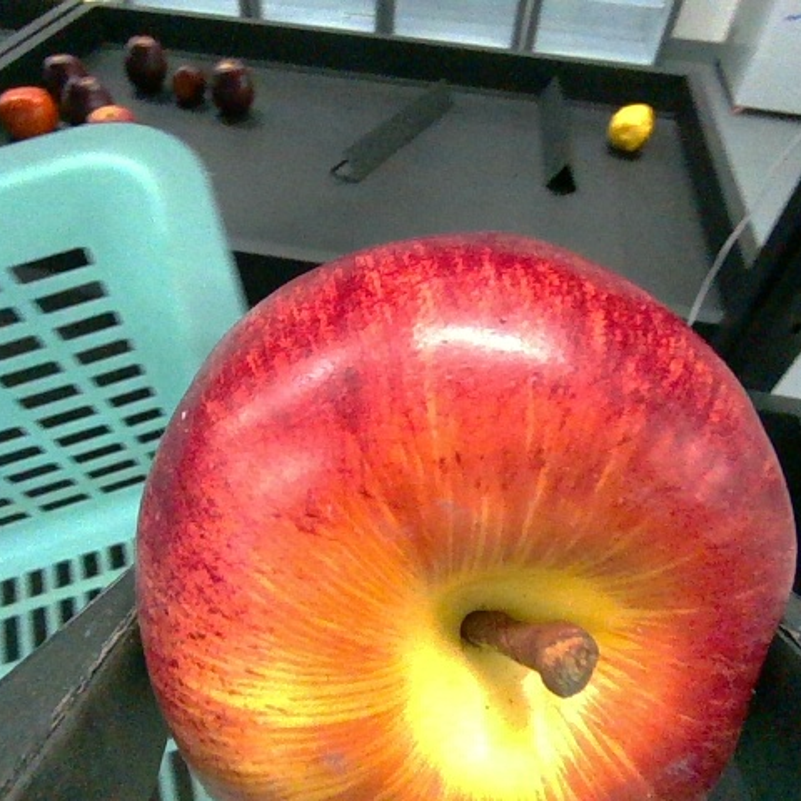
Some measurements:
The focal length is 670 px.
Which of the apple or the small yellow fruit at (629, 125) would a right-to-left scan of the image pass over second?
the apple
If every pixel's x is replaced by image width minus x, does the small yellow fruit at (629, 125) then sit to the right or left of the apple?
left
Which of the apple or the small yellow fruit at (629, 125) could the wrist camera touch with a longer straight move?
the small yellow fruit
